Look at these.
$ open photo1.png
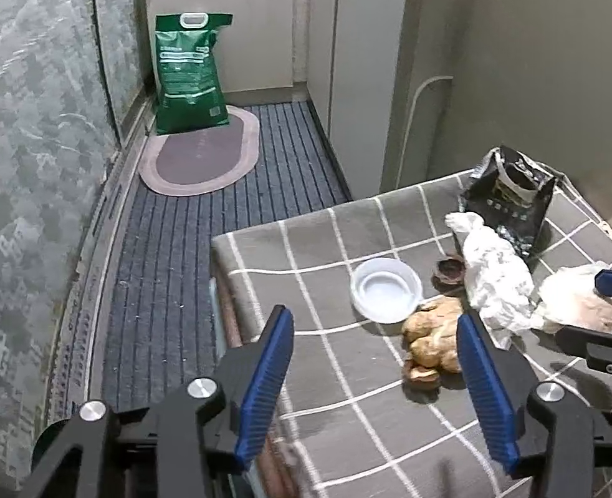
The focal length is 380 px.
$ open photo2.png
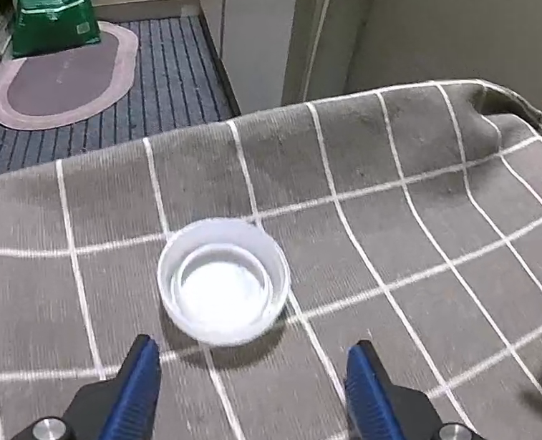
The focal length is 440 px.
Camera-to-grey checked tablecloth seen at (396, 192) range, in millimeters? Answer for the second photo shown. 174 mm
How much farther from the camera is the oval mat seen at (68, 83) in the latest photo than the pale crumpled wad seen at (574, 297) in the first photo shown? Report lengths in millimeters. 801 mm
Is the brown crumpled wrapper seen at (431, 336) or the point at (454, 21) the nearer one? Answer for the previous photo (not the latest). the brown crumpled wrapper seen at (431, 336)
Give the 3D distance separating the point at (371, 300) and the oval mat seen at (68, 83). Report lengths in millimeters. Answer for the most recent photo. 1061 mm
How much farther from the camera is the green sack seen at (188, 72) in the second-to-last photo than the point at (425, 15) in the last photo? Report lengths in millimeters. 811 mm
